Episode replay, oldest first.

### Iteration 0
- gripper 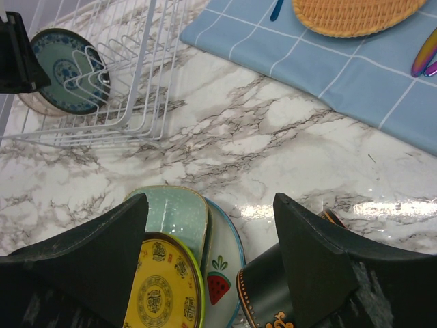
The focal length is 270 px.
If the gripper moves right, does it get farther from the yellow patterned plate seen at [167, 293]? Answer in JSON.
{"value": true}

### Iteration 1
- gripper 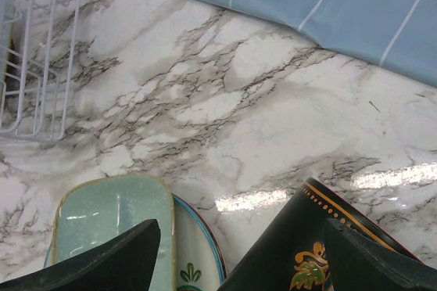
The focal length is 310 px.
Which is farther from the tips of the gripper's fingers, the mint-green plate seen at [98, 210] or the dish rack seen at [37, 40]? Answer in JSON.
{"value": "dish rack"}
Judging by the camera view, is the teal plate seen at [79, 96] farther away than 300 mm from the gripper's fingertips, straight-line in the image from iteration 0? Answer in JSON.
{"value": true}
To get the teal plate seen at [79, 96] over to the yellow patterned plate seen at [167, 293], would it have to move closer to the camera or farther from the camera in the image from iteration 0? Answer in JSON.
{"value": "closer"}
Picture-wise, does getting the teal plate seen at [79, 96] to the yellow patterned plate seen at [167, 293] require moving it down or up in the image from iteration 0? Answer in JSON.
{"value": "down"}
